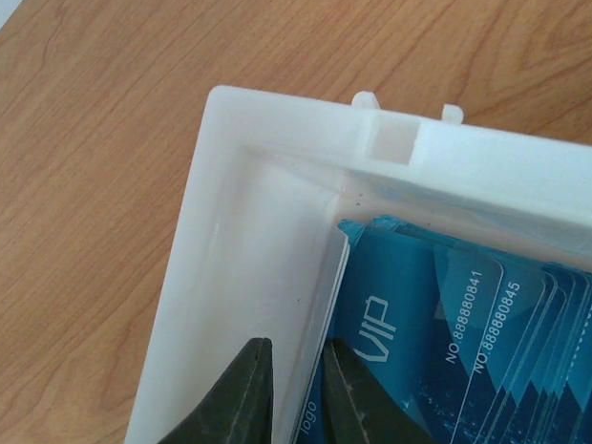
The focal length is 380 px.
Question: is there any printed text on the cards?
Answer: yes, there are letters and numbers printed on them.

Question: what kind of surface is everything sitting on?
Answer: a brown wood-grain surface

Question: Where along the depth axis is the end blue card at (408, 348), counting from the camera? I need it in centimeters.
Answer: The camera sees the end blue card at (408, 348) at a depth of 10.8 cm.

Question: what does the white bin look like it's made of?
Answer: it looks like it's made of plastic.

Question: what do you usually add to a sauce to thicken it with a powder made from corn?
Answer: cornstarch mixed with cold water

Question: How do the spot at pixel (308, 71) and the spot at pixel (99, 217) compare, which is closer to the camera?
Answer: Looking at the spot at pixel (308, 71) and the spot at pixel (99, 217), what sits nearer the lens is the spot at pixel (308, 71).

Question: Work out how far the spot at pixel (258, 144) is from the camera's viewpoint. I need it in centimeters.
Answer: The depth at the spot at pixel (258, 144) is 6.7 cm.

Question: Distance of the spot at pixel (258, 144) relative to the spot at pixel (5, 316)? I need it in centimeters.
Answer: The 3D distance between the spot at pixel (5, 316) and the spot at pixel (258, 144) comes to 21.6 cm.

